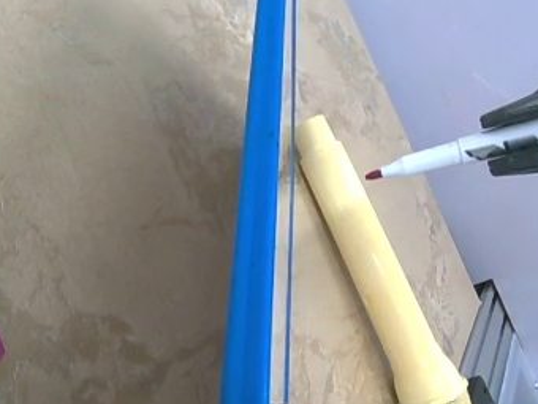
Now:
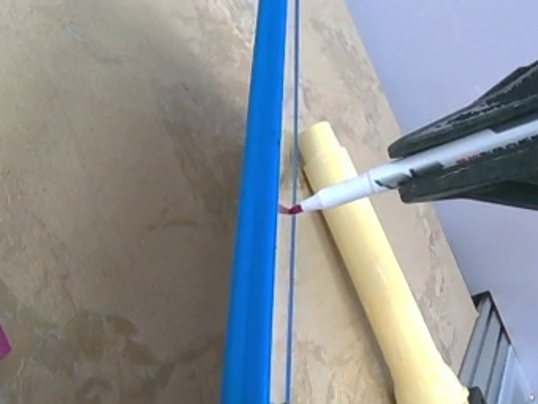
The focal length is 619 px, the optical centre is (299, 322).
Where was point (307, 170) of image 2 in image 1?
[304, 164]
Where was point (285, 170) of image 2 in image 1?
[284, 164]
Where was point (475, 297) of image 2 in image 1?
[478, 285]
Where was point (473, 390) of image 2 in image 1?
[475, 380]
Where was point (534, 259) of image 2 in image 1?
[536, 246]
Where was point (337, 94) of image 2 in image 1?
[335, 86]
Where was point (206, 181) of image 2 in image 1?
[200, 179]
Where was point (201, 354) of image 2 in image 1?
[197, 351]
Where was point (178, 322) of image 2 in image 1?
[173, 320]
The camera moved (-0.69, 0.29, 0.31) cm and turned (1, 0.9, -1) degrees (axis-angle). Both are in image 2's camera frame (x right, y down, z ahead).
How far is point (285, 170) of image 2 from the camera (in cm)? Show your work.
Match in image 1: (284, 164)
Lens distortion: small
With the camera's turn undone = (284, 164) rotated by (-1, -0.9, 1) degrees = (277, 175)
Disparity in x = 277 − 285 = -8 px, too small to triangulate
Estimated depth ≈ 39.3 cm
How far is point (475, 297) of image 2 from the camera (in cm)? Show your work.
Match in image 1: (478, 285)
Lens distortion: small
With the camera's turn undone = (478, 285) rotated by (-1, -0.9, 1) degrees = (468, 299)
Disparity in x = 468 − 475 = -7 px, too small to triangulate
Estimated depth ≈ 71.9 cm
